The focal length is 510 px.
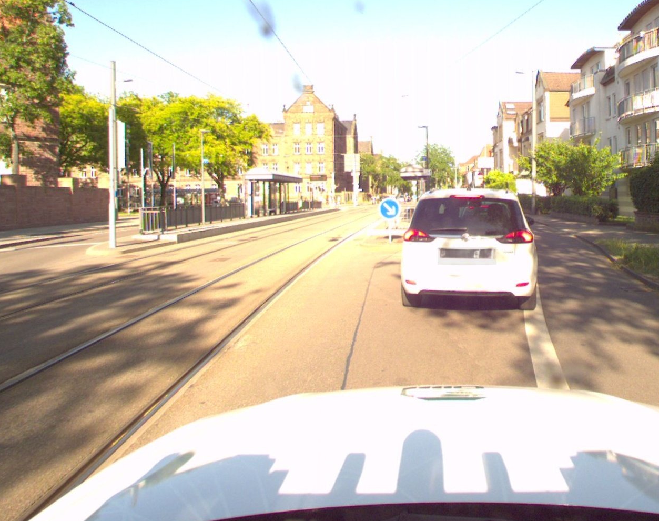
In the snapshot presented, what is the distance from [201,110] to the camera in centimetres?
5509

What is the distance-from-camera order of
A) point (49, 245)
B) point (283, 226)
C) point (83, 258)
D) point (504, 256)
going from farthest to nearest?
1. point (283, 226)
2. point (49, 245)
3. point (83, 258)
4. point (504, 256)

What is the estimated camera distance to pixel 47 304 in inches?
351

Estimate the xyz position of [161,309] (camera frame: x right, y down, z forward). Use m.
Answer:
(-2.26, 0.63, 8.07)

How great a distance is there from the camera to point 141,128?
55.2 m

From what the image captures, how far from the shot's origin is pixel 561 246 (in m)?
13.9

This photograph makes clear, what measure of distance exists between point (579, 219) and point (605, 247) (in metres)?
12.2

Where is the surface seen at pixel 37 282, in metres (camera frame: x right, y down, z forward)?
(-5.45, 0.30, 11.50)

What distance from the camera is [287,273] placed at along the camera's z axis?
1080 centimetres

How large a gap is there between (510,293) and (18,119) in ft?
116

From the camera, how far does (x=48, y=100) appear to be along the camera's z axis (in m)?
42.2

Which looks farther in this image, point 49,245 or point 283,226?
point 283,226

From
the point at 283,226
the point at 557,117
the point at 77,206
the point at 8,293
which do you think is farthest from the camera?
the point at 557,117

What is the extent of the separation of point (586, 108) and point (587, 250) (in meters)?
25.1

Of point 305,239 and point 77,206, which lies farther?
point 77,206

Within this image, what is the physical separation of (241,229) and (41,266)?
12.0 metres

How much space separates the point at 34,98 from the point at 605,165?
34.9m

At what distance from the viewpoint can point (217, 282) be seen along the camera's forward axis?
399 inches

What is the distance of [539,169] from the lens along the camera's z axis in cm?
3205

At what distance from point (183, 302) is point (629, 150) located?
81.1 ft

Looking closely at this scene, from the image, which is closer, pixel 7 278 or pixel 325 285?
pixel 325 285

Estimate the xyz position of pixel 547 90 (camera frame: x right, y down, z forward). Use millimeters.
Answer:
(20942, -16023, 44442)

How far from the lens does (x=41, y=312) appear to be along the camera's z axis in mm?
8267
